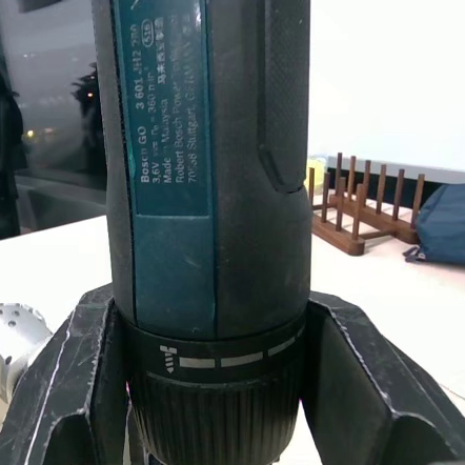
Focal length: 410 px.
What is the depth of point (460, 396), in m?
0.32
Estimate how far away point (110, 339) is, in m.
0.07
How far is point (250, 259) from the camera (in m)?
0.07
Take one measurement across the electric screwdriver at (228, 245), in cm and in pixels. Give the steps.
Physical size ~ 3.5 cm
Opposite edges: (111, 247), (310, 245)
Apparent size = sqrt((310 - 111)**2 + (247 - 245)**2) = 199 px
